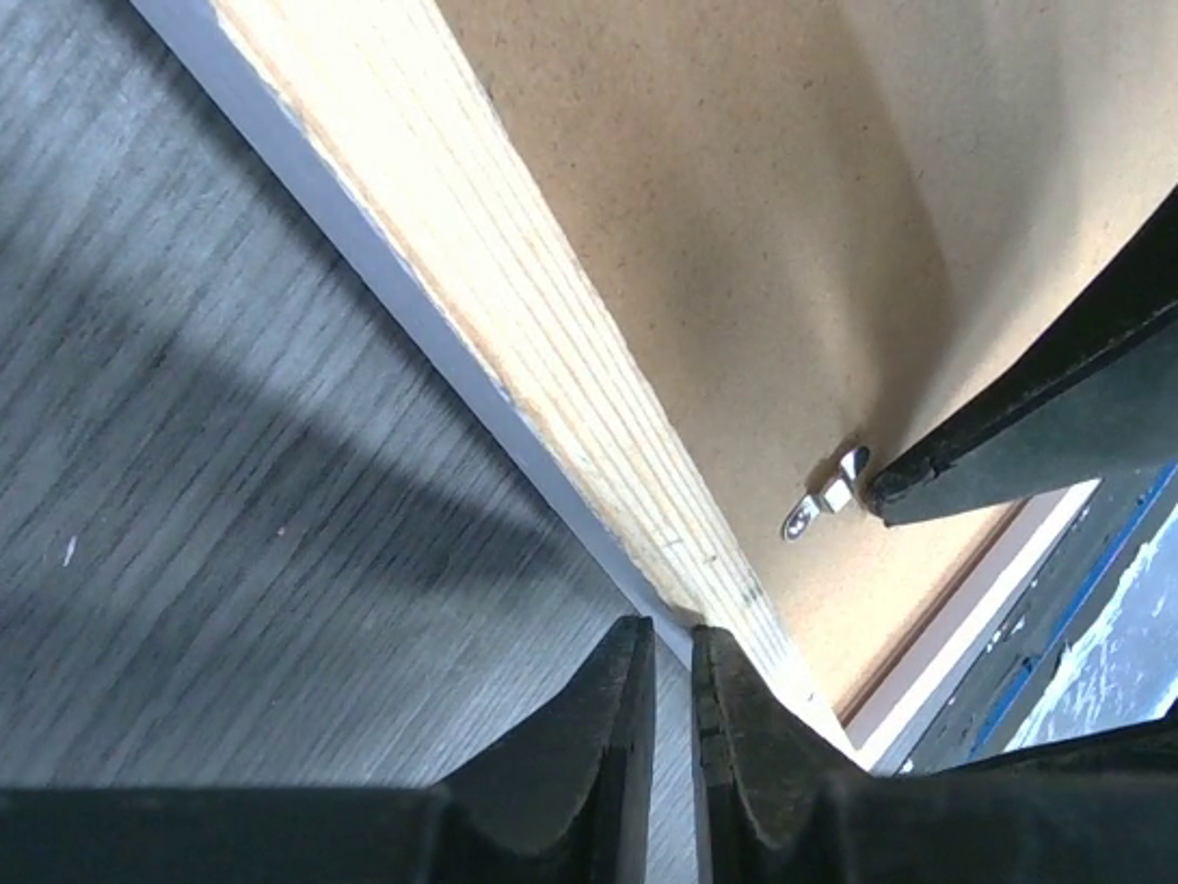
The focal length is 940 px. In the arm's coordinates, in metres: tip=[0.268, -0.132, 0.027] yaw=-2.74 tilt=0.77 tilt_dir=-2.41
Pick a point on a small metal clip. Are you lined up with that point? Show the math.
Small metal clip: at (833, 498)
Where the gripper would land, going straight down: (603, 587)
Error right in the image ≈ 0.046 m
Error up in the image ≈ 0.002 m
Image right, in the arm's axes = (cos(yaw), sin(yaw)) = (cos(-2.74), sin(-2.74)) = (-0.920, -0.391)
Image up, in the arm's axes = (-sin(yaw), cos(yaw)) = (0.391, -0.920)
Move = error right × image right + error up × image up = 0.046 × (-0.920, -0.391) + 0.002 × (0.391, -0.920) = (-0.042, -0.020) m
Goal = tip + move = (0.268, -0.132) + (-0.042, -0.020) = (0.226, -0.152) m
Length of the move = √((-0.042)² + (-0.020)²) = 0.047 m
Lined up (within 0.02 m)? 0.047 ≥ 0.02, so no
